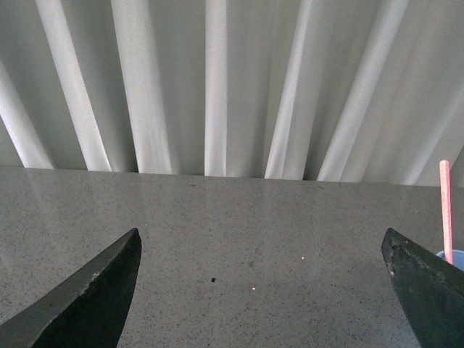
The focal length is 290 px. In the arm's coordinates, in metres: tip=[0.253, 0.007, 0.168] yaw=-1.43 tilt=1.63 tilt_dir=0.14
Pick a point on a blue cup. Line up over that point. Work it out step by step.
Blue cup: at (460, 259)
Spot straight below the gripper: below the image
Offset right in the image ≈ 0.265 m
Offset up in the image ≈ 0.175 m
Image right, in the arm's axes = (cos(yaw), sin(yaw)) = (cos(-1.43), sin(-1.43)) = (0.140, -0.990)
Image up, in the arm's axes = (-sin(yaw), cos(yaw)) = (0.990, 0.140)
Move = offset right × image right + offset up × image up = 0.265 × (0.140, -0.990) + 0.175 × (0.990, 0.140) = (0.210, -0.238) m
Target = tip + move = (0.253, 0.007) + (0.210, -0.238) = (0.463, -0.231) m
Length of the move = √(0.210² + (-0.238)²) = 0.317 m
Lined up before moving (within 0.02 m)? 0.317 ≥ 0.02, so no
